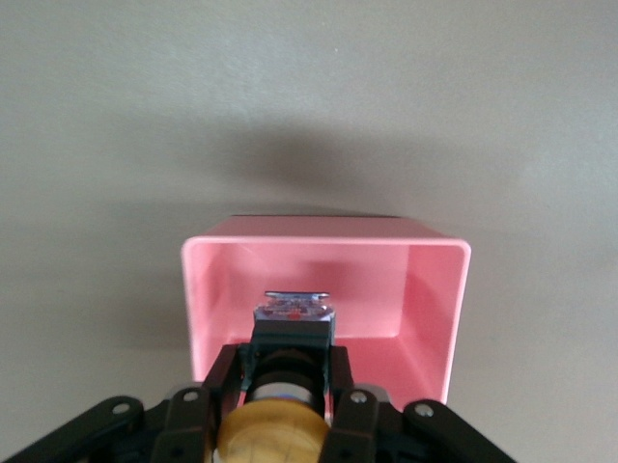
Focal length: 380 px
estimated depth of pixel column 2, row 130: 0.228 m
pixel column 197, row 312 camera range: 0.190 m
pixel column 458, row 84 vs pixel column 509, row 322 farther: pixel column 509, row 322
measured depth of pixel column 370, row 46: 0.229 m
pixel column 315, row 320 camera range: 0.163 m
range to pixel column 65, row 336: 0.270 m
spatial distance pixel column 458, row 84 to pixel column 65, row 336: 0.324 m
